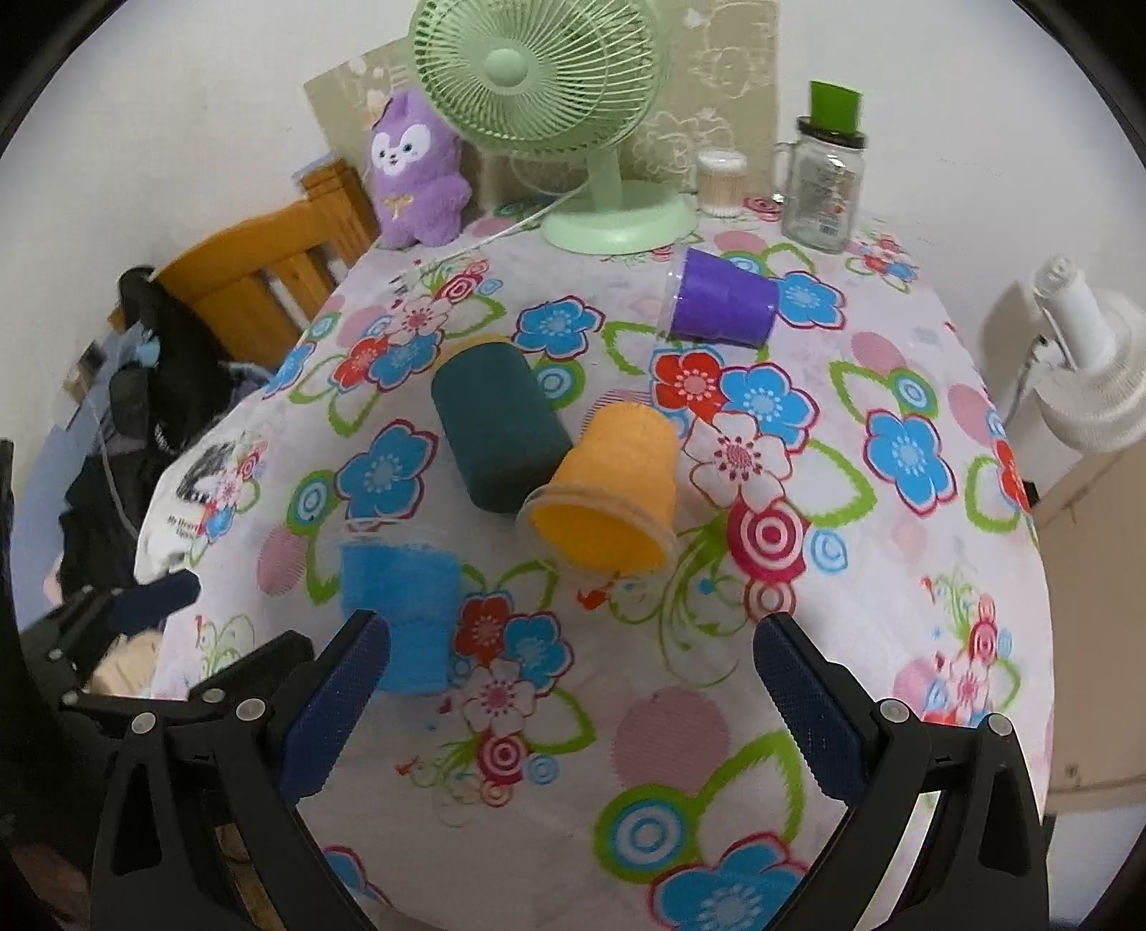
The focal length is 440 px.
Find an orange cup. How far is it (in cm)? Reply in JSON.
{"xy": [602, 515], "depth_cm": 19.6}
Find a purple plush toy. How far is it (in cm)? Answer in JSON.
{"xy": [420, 189], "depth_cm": 41.0}
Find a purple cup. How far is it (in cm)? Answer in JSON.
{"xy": [714, 302], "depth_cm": 26.8}
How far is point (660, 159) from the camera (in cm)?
42.9
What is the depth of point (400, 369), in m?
0.358
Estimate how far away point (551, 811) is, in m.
0.178
